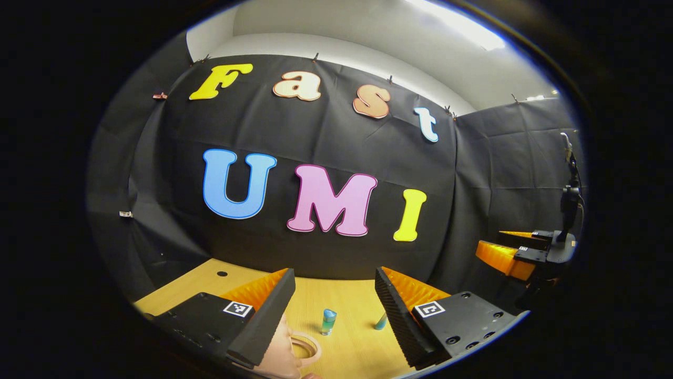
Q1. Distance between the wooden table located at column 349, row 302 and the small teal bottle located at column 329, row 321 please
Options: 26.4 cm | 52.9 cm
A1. 26.4 cm

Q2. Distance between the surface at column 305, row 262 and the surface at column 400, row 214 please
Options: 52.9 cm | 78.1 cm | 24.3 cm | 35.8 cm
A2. 52.9 cm

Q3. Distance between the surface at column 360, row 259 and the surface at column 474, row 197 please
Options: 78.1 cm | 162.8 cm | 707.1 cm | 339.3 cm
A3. 78.1 cm

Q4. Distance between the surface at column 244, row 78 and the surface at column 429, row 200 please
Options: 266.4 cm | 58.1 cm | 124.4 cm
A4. 124.4 cm

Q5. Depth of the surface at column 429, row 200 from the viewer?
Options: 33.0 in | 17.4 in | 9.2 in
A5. 33.0 in

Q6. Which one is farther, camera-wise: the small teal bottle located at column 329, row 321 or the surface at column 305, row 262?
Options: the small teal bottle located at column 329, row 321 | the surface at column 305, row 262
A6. the surface at column 305, row 262

